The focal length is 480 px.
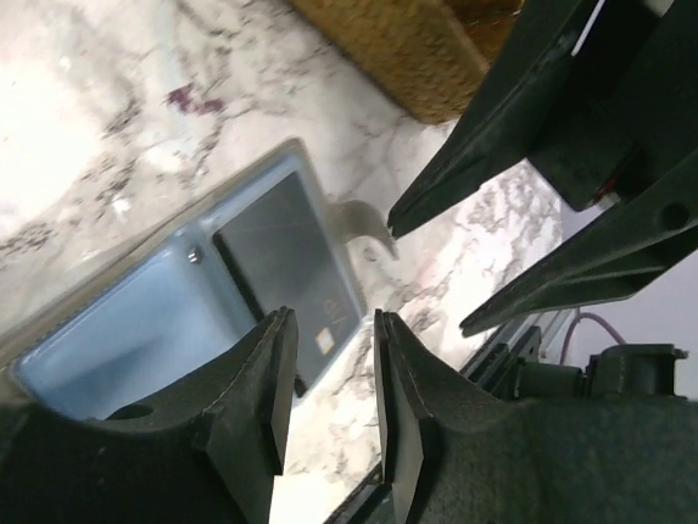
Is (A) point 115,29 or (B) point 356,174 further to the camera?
(B) point 356,174

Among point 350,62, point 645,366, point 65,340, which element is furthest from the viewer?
point 645,366

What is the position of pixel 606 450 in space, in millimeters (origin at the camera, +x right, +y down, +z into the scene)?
(17, 12, 31)

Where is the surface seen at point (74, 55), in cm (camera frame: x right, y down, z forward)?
(-8.3, -6.3, 14.4)

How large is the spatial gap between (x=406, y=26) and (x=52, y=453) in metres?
0.23

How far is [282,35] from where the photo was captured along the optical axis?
0.709 feet

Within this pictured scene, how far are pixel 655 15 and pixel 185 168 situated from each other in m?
0.17

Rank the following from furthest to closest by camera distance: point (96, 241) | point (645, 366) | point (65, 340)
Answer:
point (645, 366)
point (96, 241)
point (65, 340)

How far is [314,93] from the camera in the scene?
0.770 ft

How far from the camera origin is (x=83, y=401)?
0.440 feet

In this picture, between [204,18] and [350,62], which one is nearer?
[204,18]

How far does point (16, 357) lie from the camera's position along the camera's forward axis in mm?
122

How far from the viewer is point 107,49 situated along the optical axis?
0.500ft

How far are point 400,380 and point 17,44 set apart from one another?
0.14 m

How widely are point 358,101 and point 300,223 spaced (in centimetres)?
9.7

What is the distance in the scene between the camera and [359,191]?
0.27 metres

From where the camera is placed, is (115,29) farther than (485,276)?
No

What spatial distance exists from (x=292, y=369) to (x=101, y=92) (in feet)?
0.35

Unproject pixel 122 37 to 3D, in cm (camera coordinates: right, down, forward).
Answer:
(-7.4, -7.4, 15.6)

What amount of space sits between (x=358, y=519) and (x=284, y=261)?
0.17m

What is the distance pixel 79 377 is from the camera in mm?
133

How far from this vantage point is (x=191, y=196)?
0.587 feet

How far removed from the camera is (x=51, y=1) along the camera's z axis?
0.14 meters
